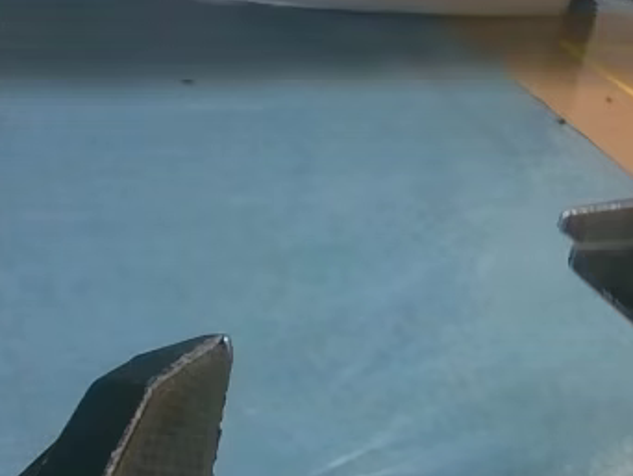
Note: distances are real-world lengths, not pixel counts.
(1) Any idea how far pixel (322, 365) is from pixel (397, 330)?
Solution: That's roughly 1.5 inches.
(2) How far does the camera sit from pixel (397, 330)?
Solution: The camera is 11.2 inches from pixel (397, 330).
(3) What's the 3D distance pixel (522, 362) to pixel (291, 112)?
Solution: Just about 8.5 inches.
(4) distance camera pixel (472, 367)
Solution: Maybe 10.7 inches.
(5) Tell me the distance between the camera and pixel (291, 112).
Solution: Around 16.9 inches.
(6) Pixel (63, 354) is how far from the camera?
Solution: Its depth is about 9.6 inches.
